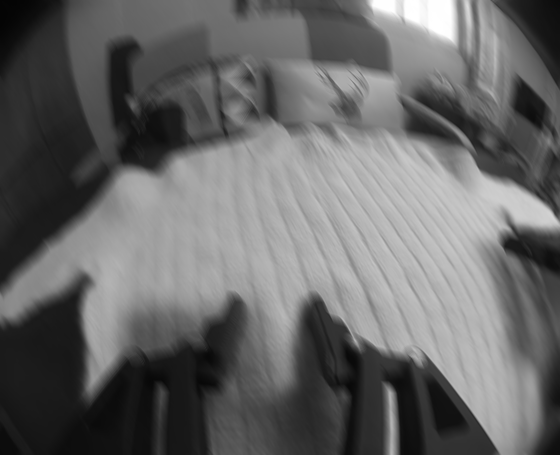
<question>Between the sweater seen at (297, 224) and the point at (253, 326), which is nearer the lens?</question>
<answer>The point at (253, 326).</answer>
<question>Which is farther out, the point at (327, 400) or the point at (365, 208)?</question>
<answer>The point at (365, 208).</answer>
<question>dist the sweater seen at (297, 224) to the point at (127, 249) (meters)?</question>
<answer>0.148 metres.</answer>
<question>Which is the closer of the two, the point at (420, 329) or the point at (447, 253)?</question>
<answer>The point at (420, 329).</answer>
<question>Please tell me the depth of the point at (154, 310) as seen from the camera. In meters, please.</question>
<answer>0.122 metres.</answer>
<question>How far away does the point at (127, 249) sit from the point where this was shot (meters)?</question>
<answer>0.156 metres.</answer>
